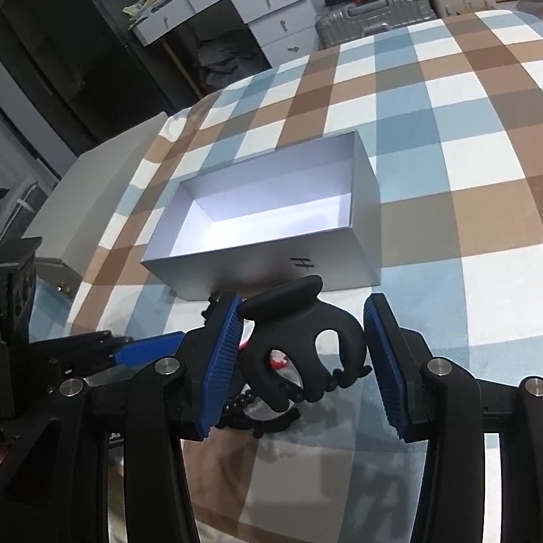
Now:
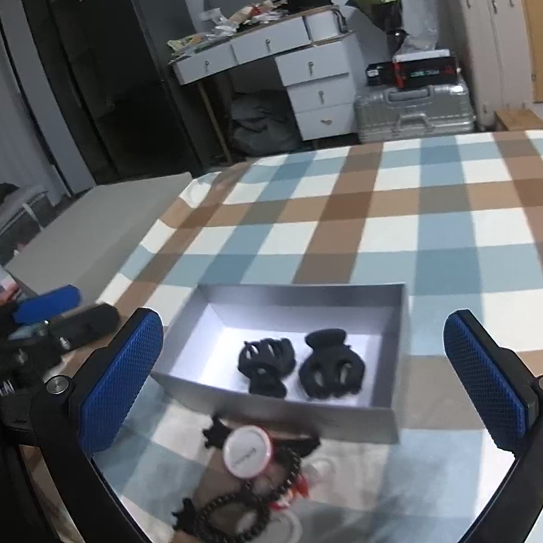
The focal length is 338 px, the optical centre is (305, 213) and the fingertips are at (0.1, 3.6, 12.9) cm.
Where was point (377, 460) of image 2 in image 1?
[360, 303]
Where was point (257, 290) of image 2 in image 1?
[230, 172]
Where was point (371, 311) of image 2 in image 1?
[333, 166]
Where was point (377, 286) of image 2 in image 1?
[331, 138]
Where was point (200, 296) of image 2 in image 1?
[183, 192]
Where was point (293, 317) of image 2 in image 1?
[267, 190]
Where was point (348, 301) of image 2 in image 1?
[312, 163]
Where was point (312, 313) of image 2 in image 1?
[283, 182]
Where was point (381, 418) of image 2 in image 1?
[349, 244]
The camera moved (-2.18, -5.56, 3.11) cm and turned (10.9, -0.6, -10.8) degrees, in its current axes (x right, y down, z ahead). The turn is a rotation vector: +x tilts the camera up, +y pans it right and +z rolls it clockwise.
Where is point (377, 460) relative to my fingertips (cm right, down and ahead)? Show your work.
Same point in image 1: (360, 303)
Lens distortion: too large to triangulate
Estimated depth ≈ 17.5 cm
Right of the camera ≈ 4.7 cm
Down from the camera ≈ 16.3 cm
From the fingertips = (right, down, depth) − fingertips = (4.7, 16.3, 17.5) − (0.1, 3.6, 12.9) = (4.6, 12.7, 4.6) cm
Between the fingers? no
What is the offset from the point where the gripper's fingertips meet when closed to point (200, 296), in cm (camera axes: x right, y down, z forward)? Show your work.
Same point in image 1: (183, 192)
Lens distortion: too large to triangulate
Estimated depth ≈ 28.8 cm
Right of the camera ≈ -9.5 cm
Down from the camera ≈ 7.4 cm
From the fingertips = (right, down, depth) − fingertips = (-9.5, 7.4, 28.8) − (0.1, 3.6, 12.9) = (-9.6, 3.8, 15.9) cm
Between the fingers? no
